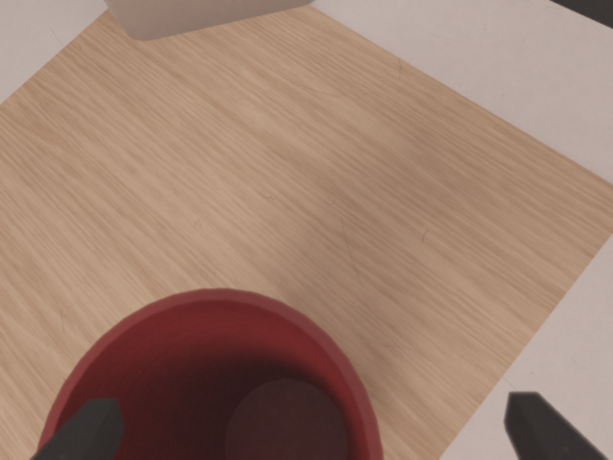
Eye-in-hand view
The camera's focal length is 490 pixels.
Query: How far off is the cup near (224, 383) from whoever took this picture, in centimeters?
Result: 18.8 centimeters
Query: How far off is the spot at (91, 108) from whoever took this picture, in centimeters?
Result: 28.6 centimeters
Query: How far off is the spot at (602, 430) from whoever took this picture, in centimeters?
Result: 19.2 centimeters
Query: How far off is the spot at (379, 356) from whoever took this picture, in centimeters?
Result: 21.4 centimeters
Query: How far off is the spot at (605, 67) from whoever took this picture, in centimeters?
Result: 24.7 centimeters
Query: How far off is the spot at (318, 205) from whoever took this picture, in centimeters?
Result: 24.3 centimeters
